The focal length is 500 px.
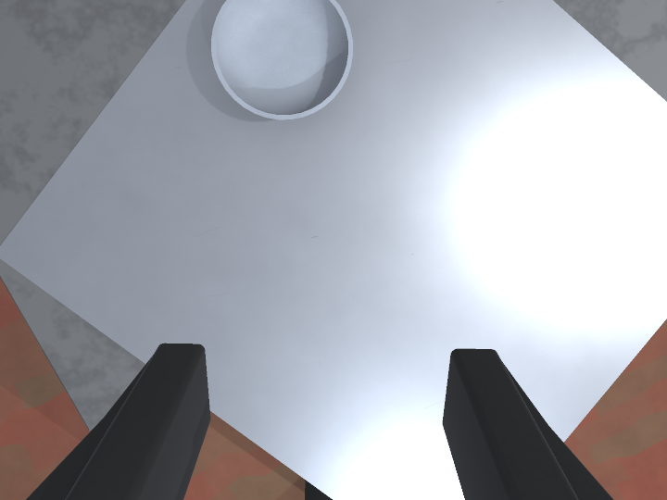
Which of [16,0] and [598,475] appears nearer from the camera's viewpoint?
[16,0]

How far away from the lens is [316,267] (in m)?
0.35

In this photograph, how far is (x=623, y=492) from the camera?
103.0cm

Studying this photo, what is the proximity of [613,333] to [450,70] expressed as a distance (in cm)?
22.3

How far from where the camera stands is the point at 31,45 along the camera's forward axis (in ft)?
1.08

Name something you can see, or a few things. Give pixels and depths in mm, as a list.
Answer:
- bowl [282, 55]: 333 mm

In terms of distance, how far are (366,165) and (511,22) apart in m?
0.14

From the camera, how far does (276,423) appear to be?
0.36 metres

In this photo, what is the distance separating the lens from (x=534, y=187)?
35.3cm

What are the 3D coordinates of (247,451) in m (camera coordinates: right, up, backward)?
(-0.168, -0.396, -0.983)

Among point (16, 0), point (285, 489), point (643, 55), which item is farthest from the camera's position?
point (285, 489)

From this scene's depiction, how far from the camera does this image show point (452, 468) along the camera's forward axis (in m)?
0.37

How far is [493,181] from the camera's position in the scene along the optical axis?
35.1 centimetres

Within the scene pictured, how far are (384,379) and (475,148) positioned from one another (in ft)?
0.57

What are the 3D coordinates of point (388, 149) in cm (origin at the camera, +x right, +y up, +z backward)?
(3.8, 6.9, -34.6)

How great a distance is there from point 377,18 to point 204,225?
0.18m

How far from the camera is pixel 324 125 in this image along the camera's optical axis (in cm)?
34.2

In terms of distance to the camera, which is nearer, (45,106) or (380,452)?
(45,106)
